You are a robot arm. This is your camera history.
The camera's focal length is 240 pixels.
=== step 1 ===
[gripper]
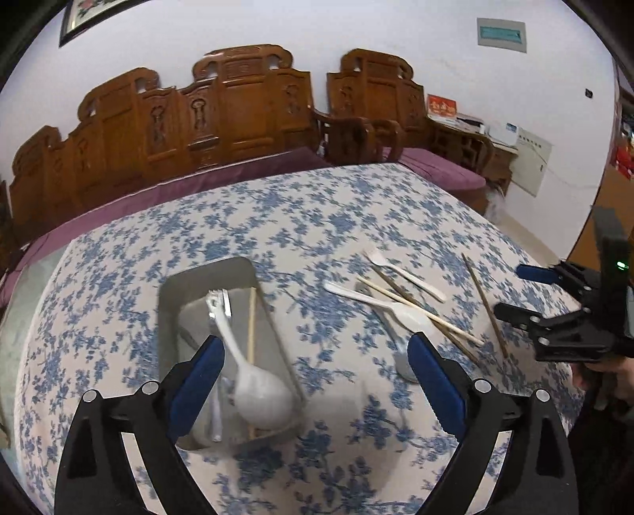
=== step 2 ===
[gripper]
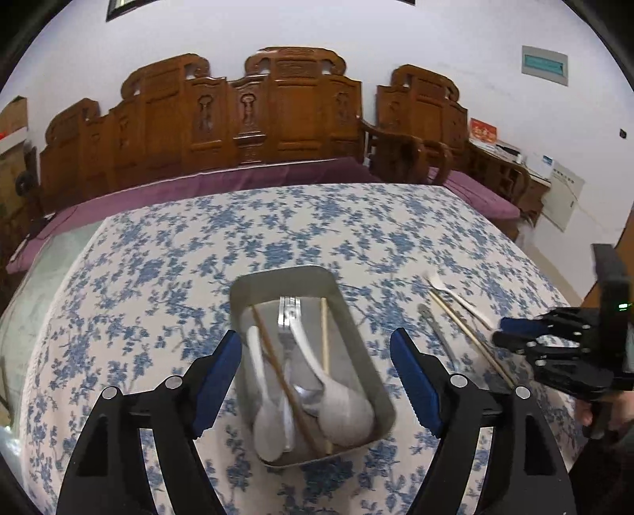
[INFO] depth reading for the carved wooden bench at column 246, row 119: 1003 millimeters.
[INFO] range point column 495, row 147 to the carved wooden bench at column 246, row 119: 1706 millimeters.
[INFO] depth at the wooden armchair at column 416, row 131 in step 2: 1203 millimeters.
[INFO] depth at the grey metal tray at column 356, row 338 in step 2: 237 millimeters.
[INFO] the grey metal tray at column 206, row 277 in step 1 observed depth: 287 millimeters.
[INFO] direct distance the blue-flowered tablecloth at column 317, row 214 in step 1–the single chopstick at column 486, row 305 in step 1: 343 millimeters.
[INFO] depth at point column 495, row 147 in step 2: 1271 millimeters.
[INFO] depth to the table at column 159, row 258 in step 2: 375 millimeters.
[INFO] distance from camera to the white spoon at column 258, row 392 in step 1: 192 millimeters.
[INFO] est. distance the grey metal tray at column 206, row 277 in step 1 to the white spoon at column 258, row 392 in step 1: 163 millimeters.
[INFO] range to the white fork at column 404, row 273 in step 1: 335 millimeters.
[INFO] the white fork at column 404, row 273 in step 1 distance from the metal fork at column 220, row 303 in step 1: 252 millimeters.
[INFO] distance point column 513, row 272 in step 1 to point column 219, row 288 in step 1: 498 millimeters.
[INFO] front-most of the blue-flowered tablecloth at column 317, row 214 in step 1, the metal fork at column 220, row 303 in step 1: The metal fork.
